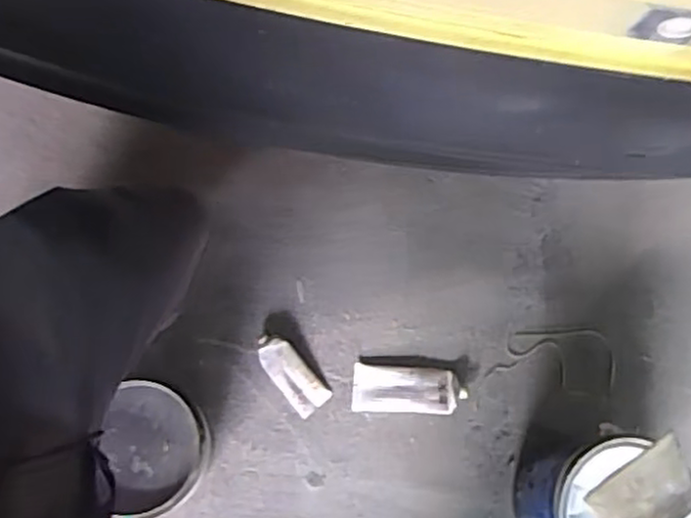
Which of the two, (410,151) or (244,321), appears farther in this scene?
(244,321)

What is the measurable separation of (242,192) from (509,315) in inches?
14.87

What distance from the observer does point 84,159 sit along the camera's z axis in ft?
3.049

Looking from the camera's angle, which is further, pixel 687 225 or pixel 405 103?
pixel 687 225

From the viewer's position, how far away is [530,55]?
1.192 feet

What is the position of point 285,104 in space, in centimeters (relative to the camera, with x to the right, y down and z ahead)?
(-4.0, -10.3, 47.6)

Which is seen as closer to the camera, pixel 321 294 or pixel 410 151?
pixel 410 151

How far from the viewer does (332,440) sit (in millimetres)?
867

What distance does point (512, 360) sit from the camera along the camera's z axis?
35.75 inches

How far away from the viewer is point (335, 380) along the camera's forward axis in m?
0.884

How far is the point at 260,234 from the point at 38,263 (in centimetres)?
33.1

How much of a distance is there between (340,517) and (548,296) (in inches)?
15.08

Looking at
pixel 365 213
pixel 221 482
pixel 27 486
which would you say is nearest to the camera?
pixel 27 486

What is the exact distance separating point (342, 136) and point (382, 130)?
37 mm

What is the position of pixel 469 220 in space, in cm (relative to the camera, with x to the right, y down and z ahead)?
(16.4, -5.1, 95.1)

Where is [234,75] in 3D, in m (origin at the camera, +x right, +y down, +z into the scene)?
(-0.069, -0.113, 0.439)

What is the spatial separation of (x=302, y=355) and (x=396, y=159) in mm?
399

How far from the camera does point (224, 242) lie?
35.41 inches

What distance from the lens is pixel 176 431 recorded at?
0.766 meters

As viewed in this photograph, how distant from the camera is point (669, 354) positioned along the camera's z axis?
932 mm

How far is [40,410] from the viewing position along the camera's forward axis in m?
0.549

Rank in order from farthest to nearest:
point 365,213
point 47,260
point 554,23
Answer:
point 365,213 > point 47,260 > point 554,23

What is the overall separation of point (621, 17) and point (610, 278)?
661 millimetres
